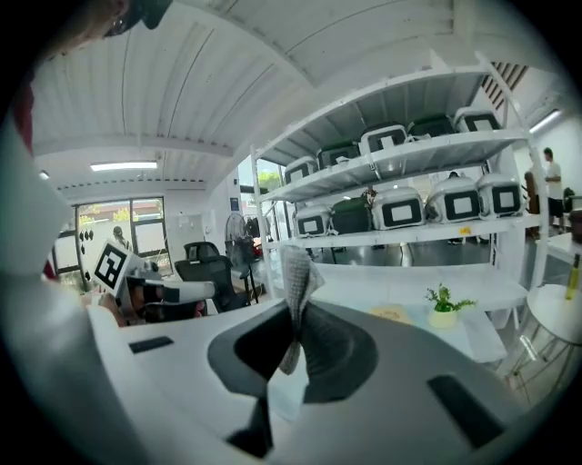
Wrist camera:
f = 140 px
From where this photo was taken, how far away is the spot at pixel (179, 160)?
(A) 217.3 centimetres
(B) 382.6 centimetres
A
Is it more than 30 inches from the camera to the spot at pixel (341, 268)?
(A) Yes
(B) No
A
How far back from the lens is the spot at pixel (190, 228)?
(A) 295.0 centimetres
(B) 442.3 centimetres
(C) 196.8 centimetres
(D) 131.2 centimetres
A
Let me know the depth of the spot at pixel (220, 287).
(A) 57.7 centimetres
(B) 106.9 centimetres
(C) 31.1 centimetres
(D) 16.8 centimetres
B
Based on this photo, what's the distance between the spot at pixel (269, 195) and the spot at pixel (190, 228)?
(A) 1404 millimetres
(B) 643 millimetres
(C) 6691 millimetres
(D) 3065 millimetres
D
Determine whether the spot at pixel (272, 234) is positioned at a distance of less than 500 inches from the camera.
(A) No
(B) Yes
B
